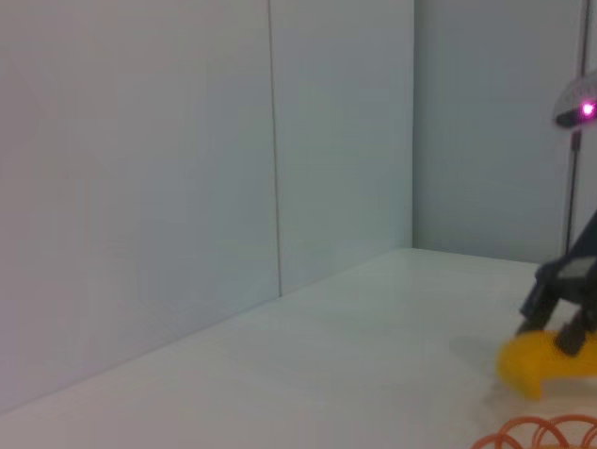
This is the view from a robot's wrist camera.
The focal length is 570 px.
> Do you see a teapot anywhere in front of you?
No, I don't see a teapot.
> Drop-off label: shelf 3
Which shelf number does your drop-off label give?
Shelf 3.
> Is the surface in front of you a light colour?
Yes, it's white.
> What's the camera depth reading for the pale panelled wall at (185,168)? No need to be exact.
It's roughly 615 mm from the lens.
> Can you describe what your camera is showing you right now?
I see a mostly empty white surface bordered by pale, plain panels. On the right, dark gripper-like parts are at a blurry yellow object, with a glowing pinkish light higher up. Some orange-red loops show at the bottom right corner.
